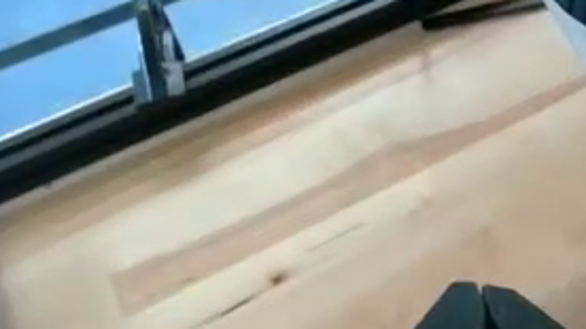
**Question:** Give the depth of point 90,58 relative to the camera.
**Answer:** 197 centimetres

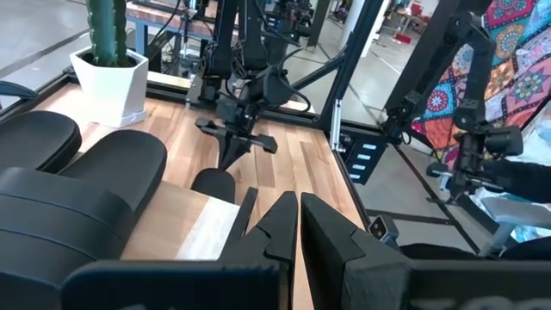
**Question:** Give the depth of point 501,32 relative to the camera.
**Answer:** 220 centimetres

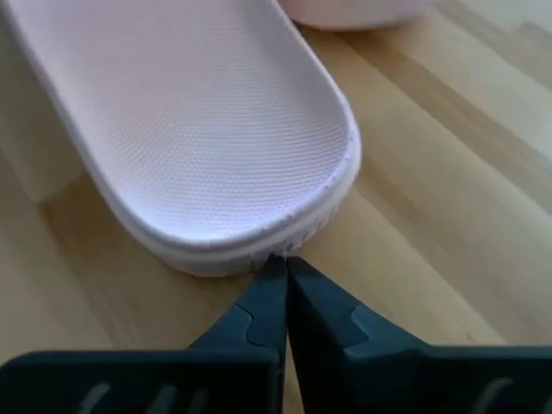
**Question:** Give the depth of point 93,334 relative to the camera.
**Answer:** 11 centimetres

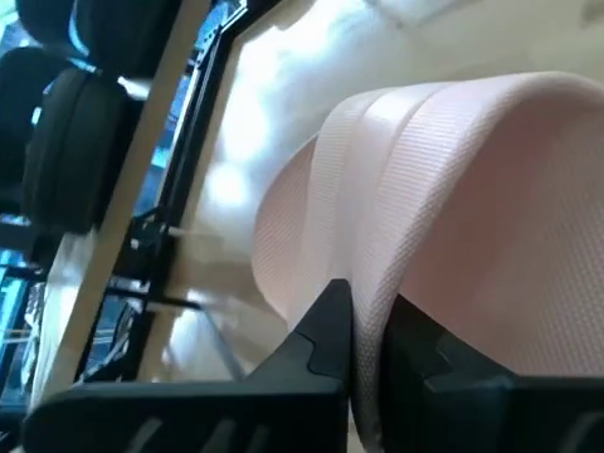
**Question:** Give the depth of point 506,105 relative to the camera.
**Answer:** 8 centimetres

